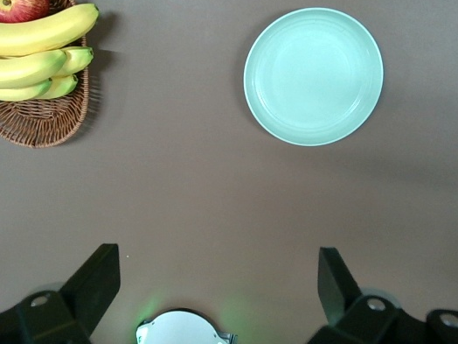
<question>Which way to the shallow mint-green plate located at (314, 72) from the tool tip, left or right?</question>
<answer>Right.</answer>
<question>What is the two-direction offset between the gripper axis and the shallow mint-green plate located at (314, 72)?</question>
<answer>120 mm right, then 129 mm up.</answer>
